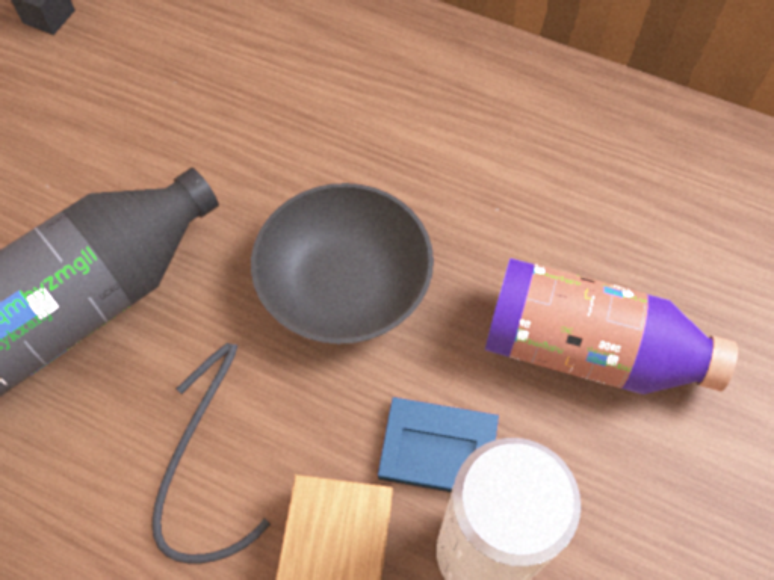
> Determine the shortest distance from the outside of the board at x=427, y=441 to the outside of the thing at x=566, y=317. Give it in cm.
3.5
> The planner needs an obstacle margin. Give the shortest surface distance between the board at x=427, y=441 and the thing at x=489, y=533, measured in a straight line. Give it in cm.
0.3
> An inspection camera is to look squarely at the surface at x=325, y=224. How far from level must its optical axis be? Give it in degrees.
51
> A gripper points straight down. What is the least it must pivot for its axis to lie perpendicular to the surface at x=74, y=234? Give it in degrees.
2
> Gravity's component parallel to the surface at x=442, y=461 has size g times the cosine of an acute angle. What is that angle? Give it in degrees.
90
